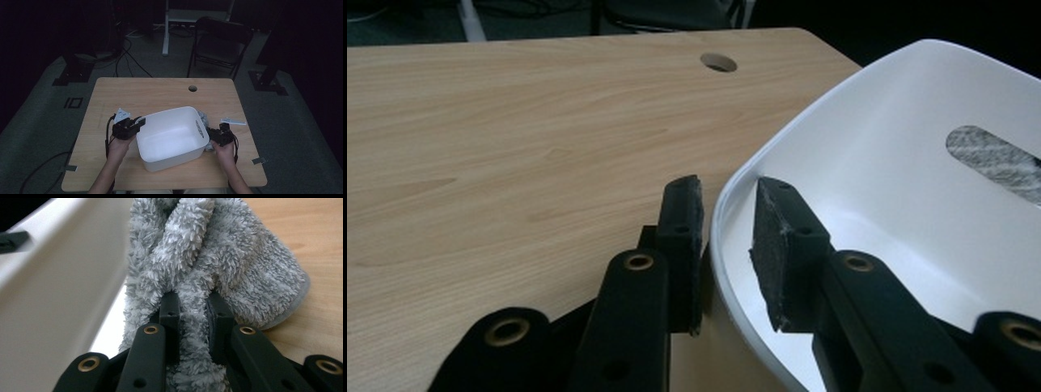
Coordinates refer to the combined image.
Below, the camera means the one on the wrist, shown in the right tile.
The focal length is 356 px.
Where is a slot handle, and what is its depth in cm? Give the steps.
Location: (994, 160)
Edge pixels: (990, 178), (1009, 144)
Size in pixels = sqrt((1009 - 990)^2 + (178 - 144)^2) = 39 px
True size: about 2.2 cm
Distance = focal length * true size / size in pixels = 356 * 2.2 / 39 = 20.1 cm
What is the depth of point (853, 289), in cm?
6.4
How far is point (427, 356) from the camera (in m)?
0.173
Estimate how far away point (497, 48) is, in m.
0.370
